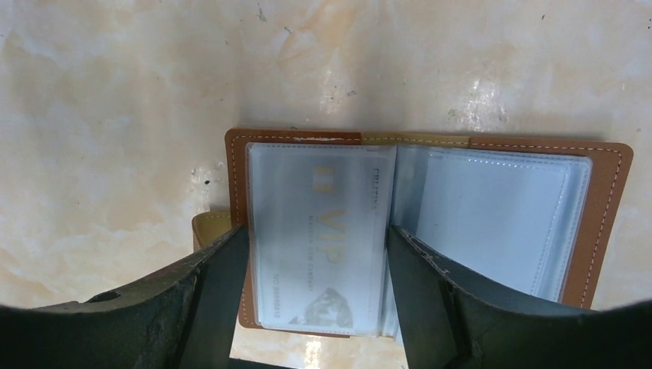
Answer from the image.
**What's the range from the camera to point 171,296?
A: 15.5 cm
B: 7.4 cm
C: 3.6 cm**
B

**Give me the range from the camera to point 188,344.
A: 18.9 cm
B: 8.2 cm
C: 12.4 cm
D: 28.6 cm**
B

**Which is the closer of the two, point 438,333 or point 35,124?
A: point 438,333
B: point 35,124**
A

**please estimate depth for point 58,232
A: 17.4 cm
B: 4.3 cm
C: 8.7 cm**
A

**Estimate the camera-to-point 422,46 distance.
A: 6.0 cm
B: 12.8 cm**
B

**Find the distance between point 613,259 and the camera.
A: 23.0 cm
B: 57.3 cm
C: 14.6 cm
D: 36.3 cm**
C

